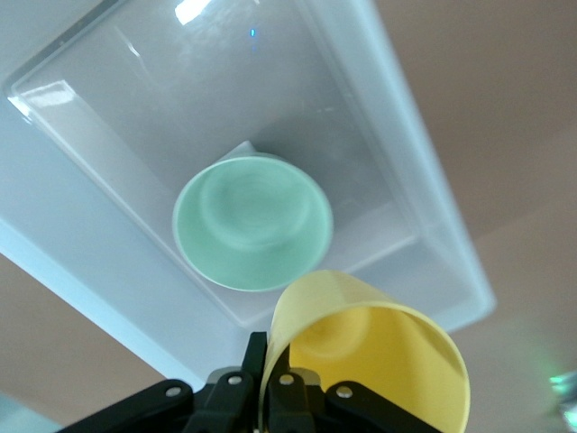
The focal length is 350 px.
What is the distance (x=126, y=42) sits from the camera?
0.241m

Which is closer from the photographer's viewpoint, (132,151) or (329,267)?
(132,151)

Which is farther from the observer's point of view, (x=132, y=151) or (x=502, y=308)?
(x=502, y=308)

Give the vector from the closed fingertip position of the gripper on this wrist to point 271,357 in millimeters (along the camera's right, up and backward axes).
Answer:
(3, 10, 32)

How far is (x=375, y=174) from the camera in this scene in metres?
0.304

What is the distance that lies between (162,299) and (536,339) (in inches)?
17.42

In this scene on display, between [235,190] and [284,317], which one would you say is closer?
[284,317]

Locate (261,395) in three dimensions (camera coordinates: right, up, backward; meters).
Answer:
(-0.011, -0.063, -0.126)

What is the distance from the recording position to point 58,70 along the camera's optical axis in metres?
0.246

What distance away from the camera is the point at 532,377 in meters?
0.468

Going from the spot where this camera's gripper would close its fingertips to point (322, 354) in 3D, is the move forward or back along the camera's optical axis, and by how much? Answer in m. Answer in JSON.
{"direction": "forward", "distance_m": 0.045}

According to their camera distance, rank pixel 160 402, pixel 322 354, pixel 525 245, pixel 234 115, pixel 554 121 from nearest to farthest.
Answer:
1. pixel 160 402
2. pixel 322 354
3. pixel 234 115
4. pixel 554 121
5. pixel 525 245

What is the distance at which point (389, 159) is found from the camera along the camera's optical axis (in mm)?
297

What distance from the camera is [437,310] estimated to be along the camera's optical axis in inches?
10.83

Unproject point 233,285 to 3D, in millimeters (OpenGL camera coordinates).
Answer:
(-51, -57, -305)

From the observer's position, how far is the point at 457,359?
0.461 feet

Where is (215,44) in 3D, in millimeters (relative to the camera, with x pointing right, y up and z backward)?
(-54, 125, -246)

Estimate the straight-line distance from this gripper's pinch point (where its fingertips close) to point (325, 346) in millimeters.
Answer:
58

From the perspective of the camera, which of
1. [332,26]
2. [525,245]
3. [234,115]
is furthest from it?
[525,245]

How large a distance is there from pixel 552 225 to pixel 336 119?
0.250 meters

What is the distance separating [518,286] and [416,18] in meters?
0.304

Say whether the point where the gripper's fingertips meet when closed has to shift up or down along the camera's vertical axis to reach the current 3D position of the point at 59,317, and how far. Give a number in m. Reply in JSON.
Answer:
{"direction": "down", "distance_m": 0.038}

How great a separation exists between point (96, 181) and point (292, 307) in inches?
8.64

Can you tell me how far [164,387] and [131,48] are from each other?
0.231 metres

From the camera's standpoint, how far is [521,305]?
398 millimetres

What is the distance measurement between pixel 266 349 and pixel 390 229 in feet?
0.715

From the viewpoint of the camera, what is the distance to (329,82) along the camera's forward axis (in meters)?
0.264
